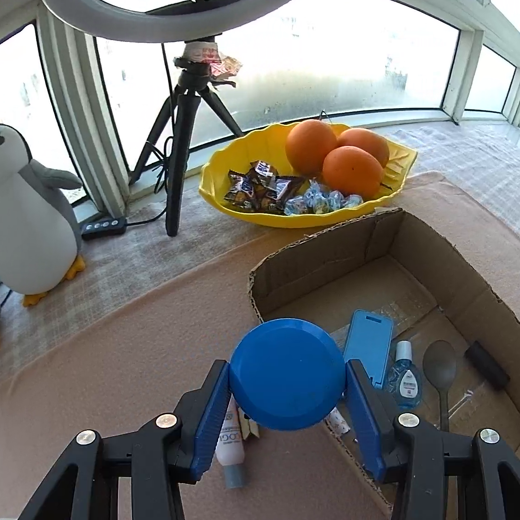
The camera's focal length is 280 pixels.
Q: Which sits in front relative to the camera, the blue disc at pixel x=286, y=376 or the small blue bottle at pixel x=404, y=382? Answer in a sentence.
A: Of the blue disc at pixel x=286, y=376 and the small blue bottle at pixel x=404, y=382, the camera is closer to the blue disc.
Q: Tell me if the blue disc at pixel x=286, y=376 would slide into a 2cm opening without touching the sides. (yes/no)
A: No
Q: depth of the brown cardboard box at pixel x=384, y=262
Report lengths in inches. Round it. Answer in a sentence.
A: The brown cardboard box at pixel x=384, y=262 has a depth from the camera of 11in.
